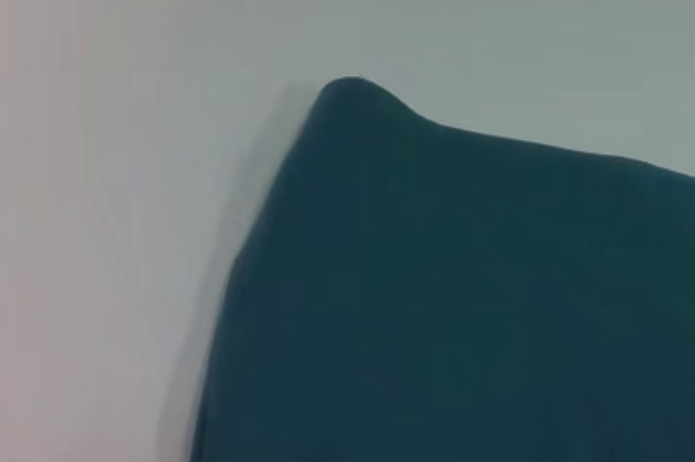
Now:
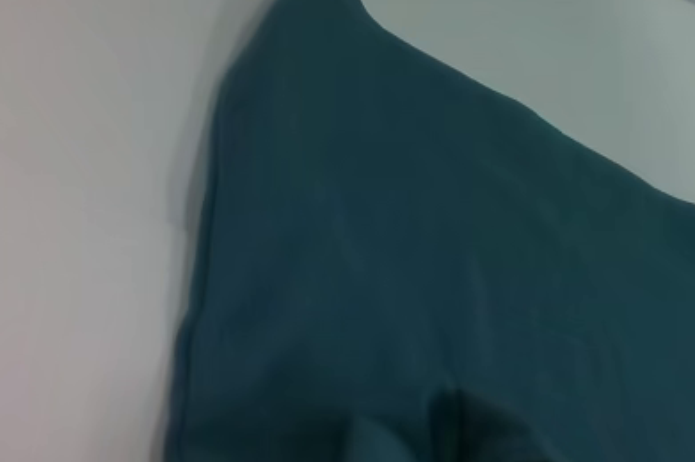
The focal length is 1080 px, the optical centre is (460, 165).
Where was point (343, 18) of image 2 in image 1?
[383, 134]
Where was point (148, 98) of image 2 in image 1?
[136, 324]
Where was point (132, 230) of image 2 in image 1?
out of view
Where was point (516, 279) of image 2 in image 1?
[628, 403]
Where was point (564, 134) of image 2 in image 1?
[690, 176]
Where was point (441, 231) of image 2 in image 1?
[521, 370]
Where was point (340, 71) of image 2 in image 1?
[382, 202]
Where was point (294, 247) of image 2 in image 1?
out of view
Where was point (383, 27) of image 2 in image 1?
[439, 123]
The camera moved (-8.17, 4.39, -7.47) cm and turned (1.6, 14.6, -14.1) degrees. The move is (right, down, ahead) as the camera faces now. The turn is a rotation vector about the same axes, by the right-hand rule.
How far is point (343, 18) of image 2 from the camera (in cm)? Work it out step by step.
Same point in image 1: (383, 134)
Lens distortion: small
Without the rotation = (383, 134) rotated by (-1.6, -14.6, 14.1) degrees = (105, 109)
Parallax in x = 105 - 343 = -238 px
Pixels from centre = 105 - 460 = -355 px
Depth = (focal length * move right - pixels from centre * move ahead) / parallax = (1080 * (-8.17) - (-355) * (-7.47)) / (-238) = (-8823.6 - 2651.85) / (-238) = -11475.45 / (-238) = 48.2 cm
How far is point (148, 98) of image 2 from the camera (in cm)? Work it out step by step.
Same point in image 1: (136, 324)
Lens distortion: small
Without the rotation = (136, 324) rotated by (-1.6, -14.6, 14.1) degrees = (-235, 245)
Parallax in x = -235 - 148 = -383 px
Pixels from centre = -235 - 460 = -695 px
Depth = (focal length * move right - pixels from centre * move ahead) / parallax = (1080 * (-8.17) - (-695) * (-7.47)) / (-383) = (-8823.6 - 5191.65) / (-383) = -14015.25 / (-383) = 36.6 cm
